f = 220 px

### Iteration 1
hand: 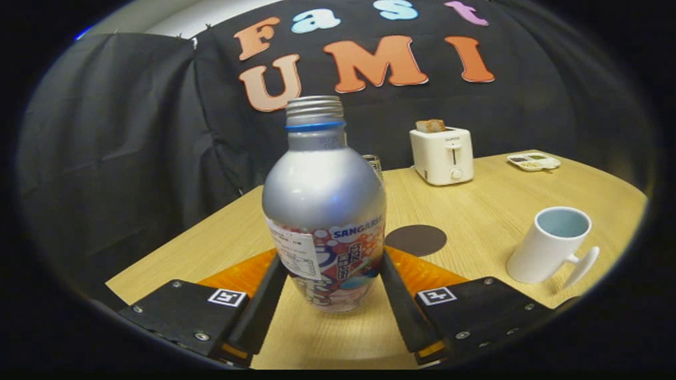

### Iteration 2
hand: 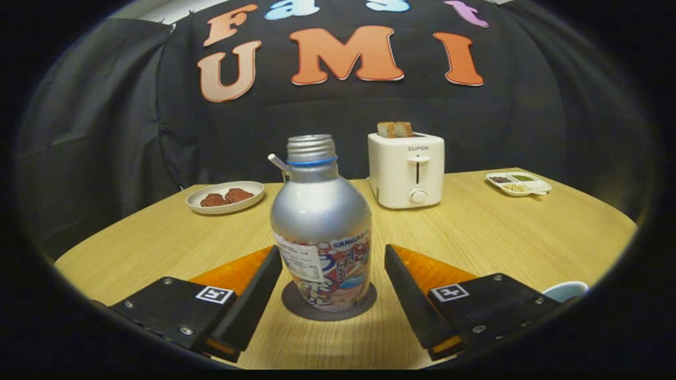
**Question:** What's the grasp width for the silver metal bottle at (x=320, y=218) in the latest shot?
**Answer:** 6.6cm

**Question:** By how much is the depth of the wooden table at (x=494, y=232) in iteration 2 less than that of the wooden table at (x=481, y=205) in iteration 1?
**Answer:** 10.4cm

